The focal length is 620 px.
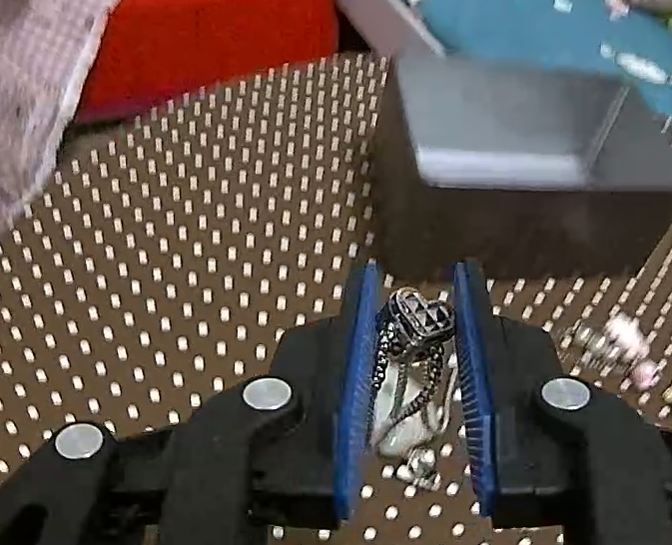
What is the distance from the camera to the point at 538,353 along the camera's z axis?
3.46 inches

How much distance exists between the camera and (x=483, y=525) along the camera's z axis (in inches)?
8.64

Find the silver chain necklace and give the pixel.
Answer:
(410, 359)

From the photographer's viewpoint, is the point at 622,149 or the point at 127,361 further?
the point at 622,149

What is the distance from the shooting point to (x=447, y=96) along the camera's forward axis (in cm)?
31.0

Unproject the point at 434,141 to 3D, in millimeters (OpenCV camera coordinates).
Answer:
(55, -73, 336)

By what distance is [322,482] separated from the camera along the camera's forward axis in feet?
0.222

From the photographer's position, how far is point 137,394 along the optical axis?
237 mm

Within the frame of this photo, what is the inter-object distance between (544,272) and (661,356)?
7.5 centimetres

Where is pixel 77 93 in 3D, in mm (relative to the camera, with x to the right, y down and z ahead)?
(-490, -306, 1038)

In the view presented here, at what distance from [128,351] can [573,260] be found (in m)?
0.211

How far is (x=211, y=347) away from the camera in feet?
0.838

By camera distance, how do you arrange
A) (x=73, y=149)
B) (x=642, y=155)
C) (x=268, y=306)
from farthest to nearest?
(x=73, y=149), (x=642, y=155), (x=268, y=306)

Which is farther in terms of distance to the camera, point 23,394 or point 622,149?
point 622,149

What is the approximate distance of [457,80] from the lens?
30.2 centimetres

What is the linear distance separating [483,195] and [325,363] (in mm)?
175

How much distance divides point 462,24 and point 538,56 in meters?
0.150

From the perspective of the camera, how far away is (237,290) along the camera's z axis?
276mm
